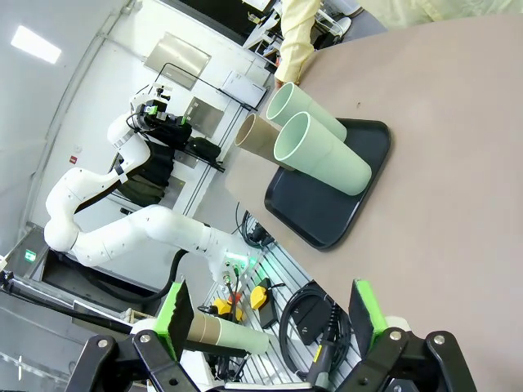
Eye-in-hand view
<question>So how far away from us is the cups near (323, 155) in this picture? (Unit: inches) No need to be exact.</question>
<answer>Around 17 in.</answer>
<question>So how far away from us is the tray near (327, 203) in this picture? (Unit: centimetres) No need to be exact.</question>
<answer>Close to 57 cm.</answer>
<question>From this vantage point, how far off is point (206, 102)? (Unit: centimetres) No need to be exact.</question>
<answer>Its depth is about 410 cm.</answer>
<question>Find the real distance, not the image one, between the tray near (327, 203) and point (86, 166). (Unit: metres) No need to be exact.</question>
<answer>roughly 4.17 m</answer>
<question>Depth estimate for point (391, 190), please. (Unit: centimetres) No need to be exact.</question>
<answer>It's roughly 45 cm from the lens.</answer>
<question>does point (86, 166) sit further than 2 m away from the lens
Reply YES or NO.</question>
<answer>YES.</answer>
